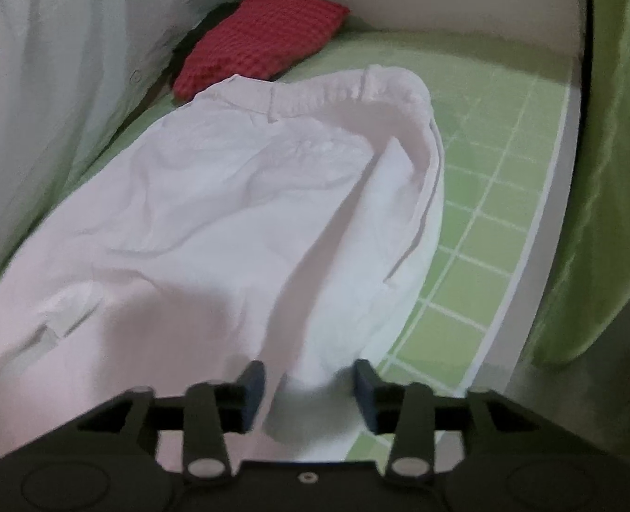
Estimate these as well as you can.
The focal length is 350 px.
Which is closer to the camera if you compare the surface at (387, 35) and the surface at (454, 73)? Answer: The surface at (454, 73)
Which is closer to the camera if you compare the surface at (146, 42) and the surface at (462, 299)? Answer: The surface at (462, 299)
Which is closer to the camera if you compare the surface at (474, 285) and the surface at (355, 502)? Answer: The surface at (355, 502)
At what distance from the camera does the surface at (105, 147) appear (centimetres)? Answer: 52.2 centimetres
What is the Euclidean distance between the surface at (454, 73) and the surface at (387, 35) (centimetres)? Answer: 18.4 centimetres
